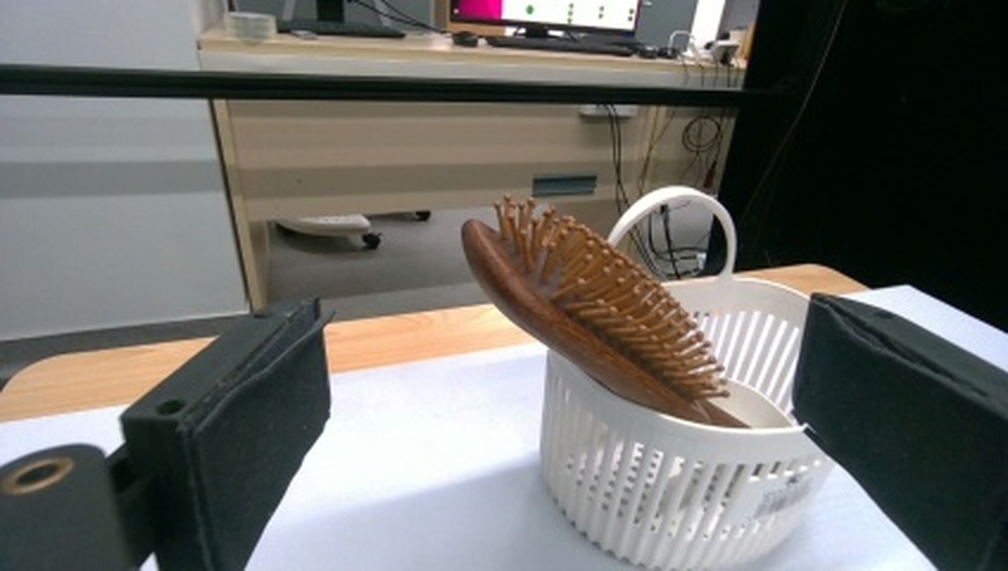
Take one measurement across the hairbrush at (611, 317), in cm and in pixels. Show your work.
Physical span ≈ 12.1 cm
Opposite edges: (474, 219), (721, 396)
Span in the image = √((721 - 474)² + (396 - 219)²) = 304 px
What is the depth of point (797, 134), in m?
1.272
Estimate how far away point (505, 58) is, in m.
1.280
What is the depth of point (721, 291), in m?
0.303
